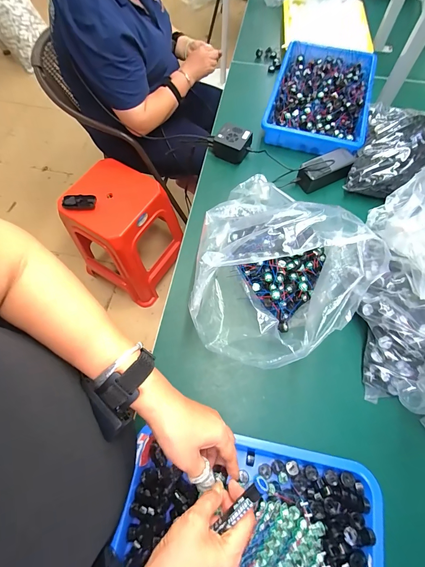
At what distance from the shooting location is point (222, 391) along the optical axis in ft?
1.726

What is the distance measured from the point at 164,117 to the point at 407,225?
32.48 inches

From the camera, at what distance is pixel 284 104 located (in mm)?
778

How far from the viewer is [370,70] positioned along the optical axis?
786 mm

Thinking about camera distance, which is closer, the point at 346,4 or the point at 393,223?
the point at 393,223

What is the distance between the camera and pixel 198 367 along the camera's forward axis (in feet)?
1.758

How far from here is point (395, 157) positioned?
0.626 m

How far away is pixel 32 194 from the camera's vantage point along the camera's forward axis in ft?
5.874

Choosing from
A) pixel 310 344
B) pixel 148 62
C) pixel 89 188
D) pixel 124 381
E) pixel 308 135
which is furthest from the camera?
pixel 89 188

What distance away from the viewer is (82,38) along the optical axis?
30.32 inches

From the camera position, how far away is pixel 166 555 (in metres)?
0.277

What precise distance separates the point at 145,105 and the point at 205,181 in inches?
14.48

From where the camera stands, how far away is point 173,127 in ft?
3.423

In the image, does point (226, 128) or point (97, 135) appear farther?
point (97, 135)

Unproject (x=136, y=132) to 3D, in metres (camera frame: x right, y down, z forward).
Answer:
(-0.253, -0.501, 0.962)

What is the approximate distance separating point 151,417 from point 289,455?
0.283 metres

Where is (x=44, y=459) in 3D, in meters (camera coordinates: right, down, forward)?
(-0.132, 0.138, 0.228)

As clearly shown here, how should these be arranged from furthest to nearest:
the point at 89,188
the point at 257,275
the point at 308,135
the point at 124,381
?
the point at 89,188 → the point at 308,135 → the point at 257,275 → the point at 124,381

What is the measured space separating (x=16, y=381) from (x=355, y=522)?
0.495 m

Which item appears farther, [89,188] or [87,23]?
[89,188]

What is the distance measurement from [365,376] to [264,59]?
0.983 metres

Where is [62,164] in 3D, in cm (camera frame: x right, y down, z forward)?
(-93.0, -73.5, 180.2)

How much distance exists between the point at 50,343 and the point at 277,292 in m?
0.373
